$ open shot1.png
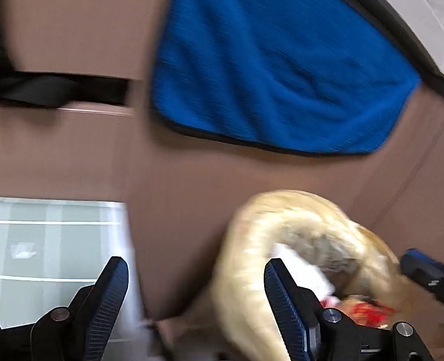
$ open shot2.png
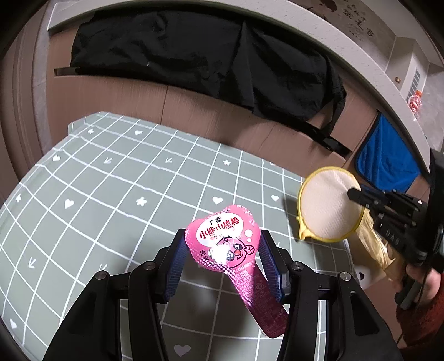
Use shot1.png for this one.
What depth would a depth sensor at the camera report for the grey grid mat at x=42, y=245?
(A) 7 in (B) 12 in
(A)
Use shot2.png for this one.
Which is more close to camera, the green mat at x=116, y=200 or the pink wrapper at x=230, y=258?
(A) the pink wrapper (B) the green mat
(A)
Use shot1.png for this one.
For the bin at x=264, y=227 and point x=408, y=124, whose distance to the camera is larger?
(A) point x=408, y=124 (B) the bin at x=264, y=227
(A)
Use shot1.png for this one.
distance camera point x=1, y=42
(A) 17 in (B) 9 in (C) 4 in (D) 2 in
(C)
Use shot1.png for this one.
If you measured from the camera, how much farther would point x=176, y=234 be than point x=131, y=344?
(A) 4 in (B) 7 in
(B)
